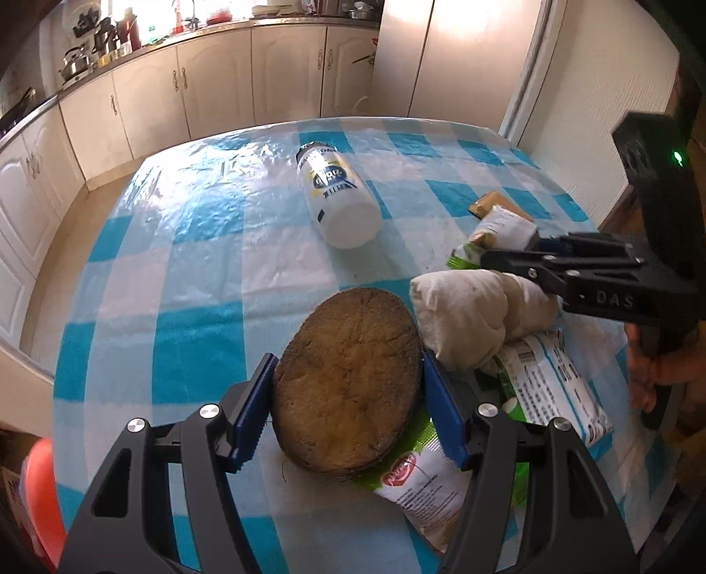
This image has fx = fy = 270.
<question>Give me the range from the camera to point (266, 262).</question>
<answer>Approximately 16.4 cm</answer>
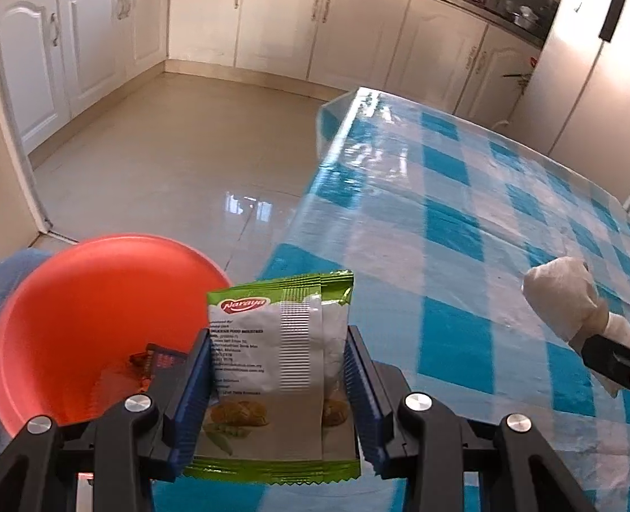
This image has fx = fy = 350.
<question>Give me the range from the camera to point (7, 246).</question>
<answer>Approximately 69.9 cm</answer>
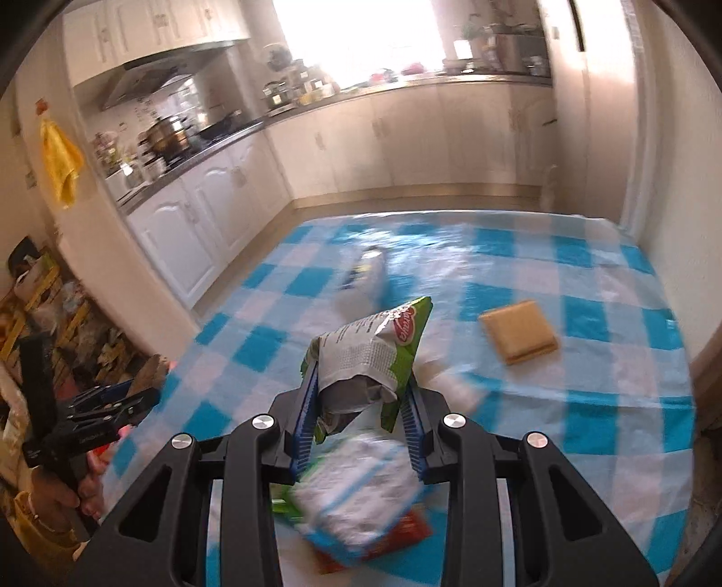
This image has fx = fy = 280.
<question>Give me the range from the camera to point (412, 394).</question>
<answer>Approximately 9.3 cm</answer>
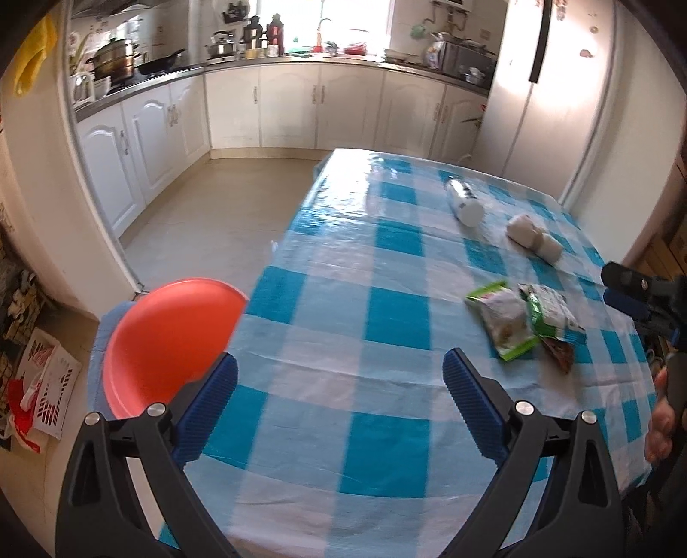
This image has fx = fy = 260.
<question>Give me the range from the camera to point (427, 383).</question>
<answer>Approximately 17.7 cm</answer>
